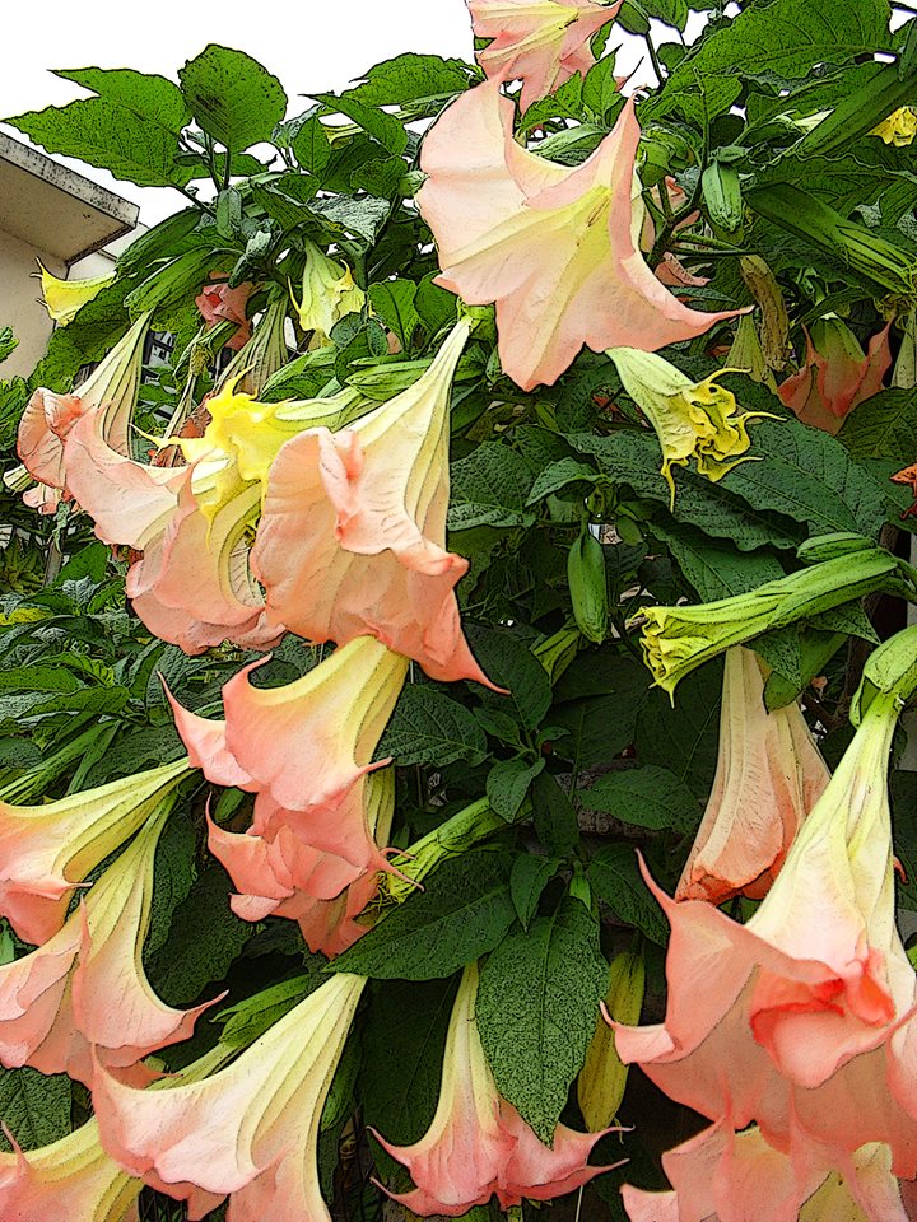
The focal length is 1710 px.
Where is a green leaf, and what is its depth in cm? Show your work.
Position in the image: (541, 1011)
Edges: (524, 1118), (567, 899)
Apparent span = √((567 − 524)² + (1118 − 899)²) = 223 px
Actual span ≈ 13.9 cm
Depth = focal length × actual span ÷ apparent span = 1710 × 13.9 ÷ 223 = 106.6 cm
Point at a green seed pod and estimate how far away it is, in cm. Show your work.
Position in the image: (603, 1045)
Edges: (591, 1132), (632, 954)
Apparent span = √((632 − 591)² + (1132 − 954)²) = 183 px
Actual span ≈ 12.5 cm
Depth = focal length × actual span ÷ apparent span = 1710 × 12.5 ÷ 183 = 116.8 cm
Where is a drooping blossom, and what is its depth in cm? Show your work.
Position in the image: (371, 530)
Edges: (361, 634), (457, 323)
Apparent span = √((457 − 361)² + (634 − 323)²) = 325 px
Actual span ≈ 18.3 cm
Depth = focal length × actual span ÷ apparent span = 1710 × 18.3 ÷ 325 = 96.3 cm
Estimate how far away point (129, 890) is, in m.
1.210
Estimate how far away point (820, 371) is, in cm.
145.3
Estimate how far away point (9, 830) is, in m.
1.171
